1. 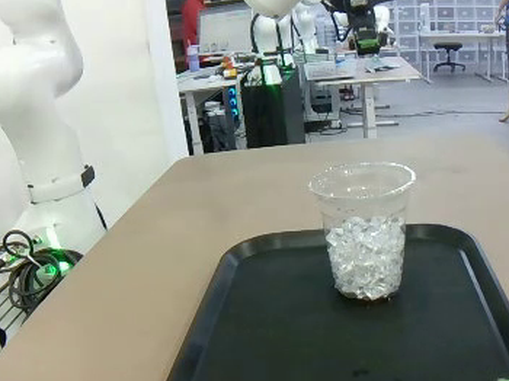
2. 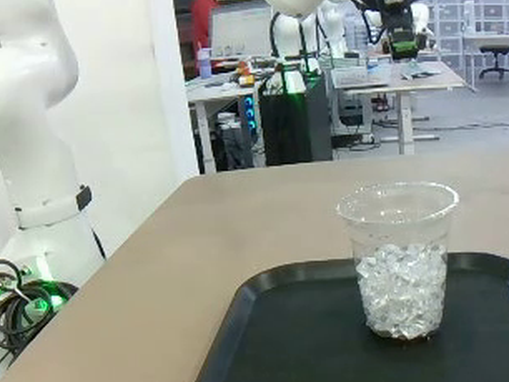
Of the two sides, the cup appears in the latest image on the right.
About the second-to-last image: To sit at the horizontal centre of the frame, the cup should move left.
